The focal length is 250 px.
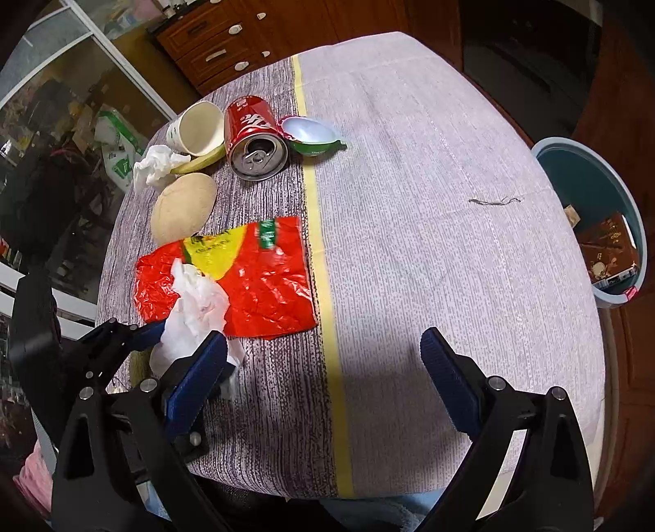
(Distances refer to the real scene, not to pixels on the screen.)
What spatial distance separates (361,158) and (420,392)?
187 mm

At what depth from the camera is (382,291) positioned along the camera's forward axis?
0.160 metres

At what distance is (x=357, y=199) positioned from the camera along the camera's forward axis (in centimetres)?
19.1

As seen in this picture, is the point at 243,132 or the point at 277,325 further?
the point at 243,132

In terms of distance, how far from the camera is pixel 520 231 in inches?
5.56

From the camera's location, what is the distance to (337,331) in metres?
0.160

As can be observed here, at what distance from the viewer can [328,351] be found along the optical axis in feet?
0.515

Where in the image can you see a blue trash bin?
(594,217)

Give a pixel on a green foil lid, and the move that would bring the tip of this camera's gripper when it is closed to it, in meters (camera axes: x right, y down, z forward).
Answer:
[311, 135], offset (-0.014, -0.152, 0.076)

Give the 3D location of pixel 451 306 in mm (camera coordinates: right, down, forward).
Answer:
(79, 27, 143)

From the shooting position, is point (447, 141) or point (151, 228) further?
point (151, 228)

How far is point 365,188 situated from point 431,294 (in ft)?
0.319

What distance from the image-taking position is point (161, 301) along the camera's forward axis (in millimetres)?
174

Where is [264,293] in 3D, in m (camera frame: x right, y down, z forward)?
(-0.042, 0.020, 0.167)

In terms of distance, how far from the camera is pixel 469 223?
0.156m

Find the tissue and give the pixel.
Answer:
(197, 311)

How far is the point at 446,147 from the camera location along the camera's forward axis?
18.4 centimetres

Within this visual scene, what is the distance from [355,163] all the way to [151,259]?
20.2cm

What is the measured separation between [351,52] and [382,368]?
0.430 m

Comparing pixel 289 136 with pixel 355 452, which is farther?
pixel 289 136
